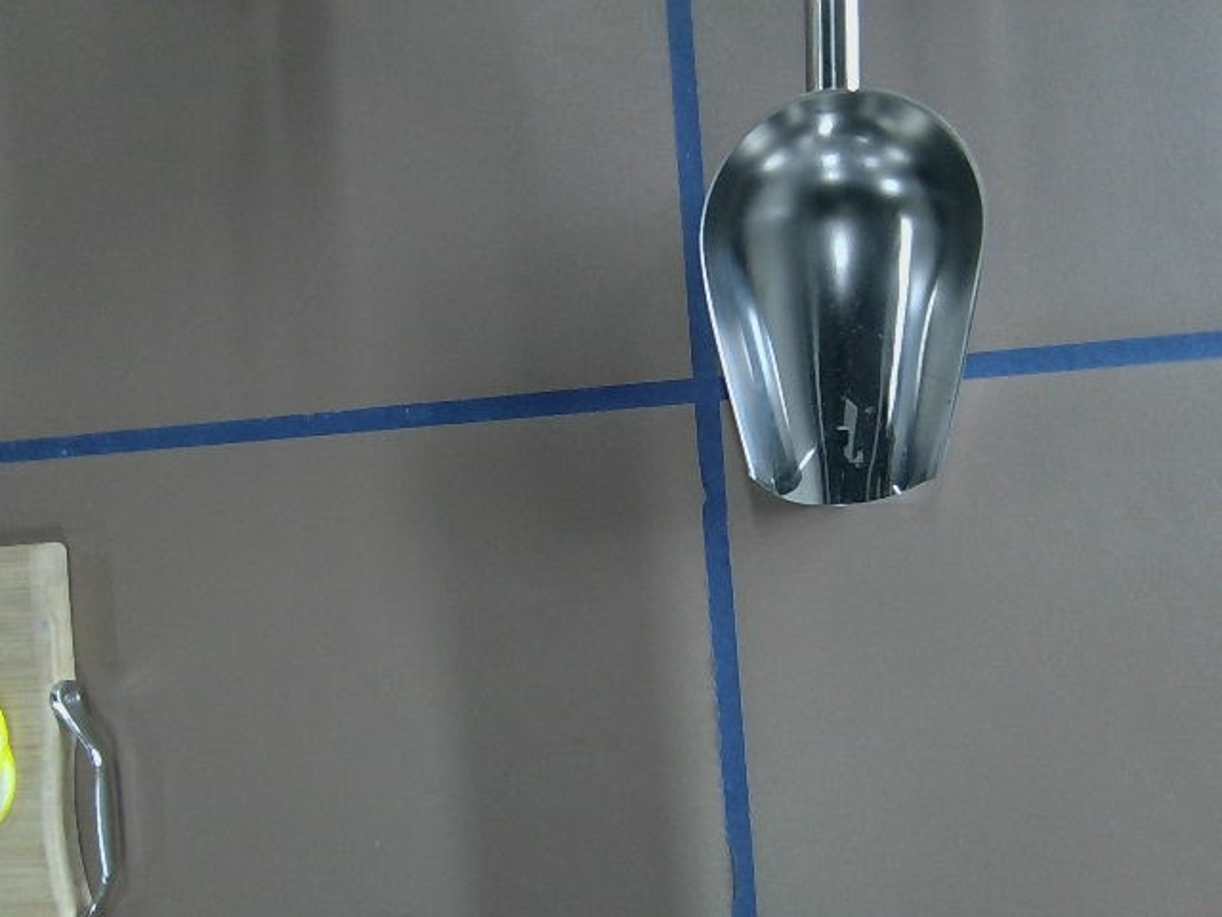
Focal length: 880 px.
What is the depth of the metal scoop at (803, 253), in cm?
30.6
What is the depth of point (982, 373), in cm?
34.0
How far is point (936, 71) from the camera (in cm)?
34.2
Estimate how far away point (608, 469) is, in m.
0.361
